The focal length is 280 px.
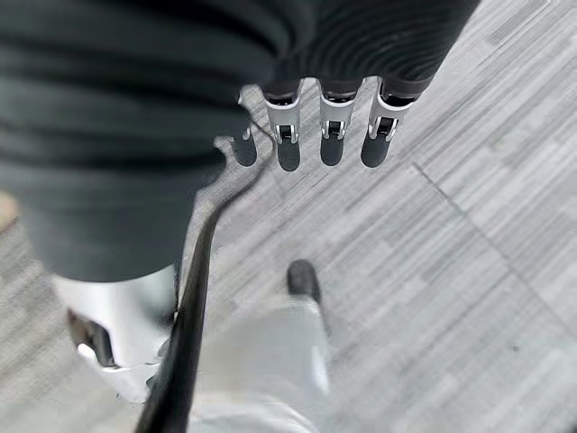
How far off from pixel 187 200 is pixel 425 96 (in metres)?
0.777

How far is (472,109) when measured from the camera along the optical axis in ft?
2.195

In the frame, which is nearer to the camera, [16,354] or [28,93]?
[28,93]

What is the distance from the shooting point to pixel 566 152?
25.84 inches

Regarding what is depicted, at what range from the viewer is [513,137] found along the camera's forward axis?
66.0cm

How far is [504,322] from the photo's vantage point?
2.010ft

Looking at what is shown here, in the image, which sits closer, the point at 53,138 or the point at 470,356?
the point at 53,138

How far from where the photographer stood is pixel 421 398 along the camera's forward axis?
59.3cm

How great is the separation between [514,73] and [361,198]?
0.486m

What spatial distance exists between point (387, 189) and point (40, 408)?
0.887 meters

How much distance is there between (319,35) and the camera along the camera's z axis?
2.63 inches

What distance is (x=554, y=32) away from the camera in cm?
70.0

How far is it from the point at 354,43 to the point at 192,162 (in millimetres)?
49

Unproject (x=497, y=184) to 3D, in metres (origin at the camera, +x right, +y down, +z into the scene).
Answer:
(0.502, -0.101, 0.647)

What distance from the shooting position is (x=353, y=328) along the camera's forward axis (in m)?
0.610

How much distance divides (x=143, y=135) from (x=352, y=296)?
24.42 inches

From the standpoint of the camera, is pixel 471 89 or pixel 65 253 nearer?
pixel 65 253

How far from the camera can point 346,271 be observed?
0.625m

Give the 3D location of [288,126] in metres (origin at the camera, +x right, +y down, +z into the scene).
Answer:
(0.008, -0.064, 0.178)

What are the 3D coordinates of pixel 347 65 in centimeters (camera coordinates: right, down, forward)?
(2.0, -4.4, 7.7)

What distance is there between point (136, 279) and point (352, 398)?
0.659 metres
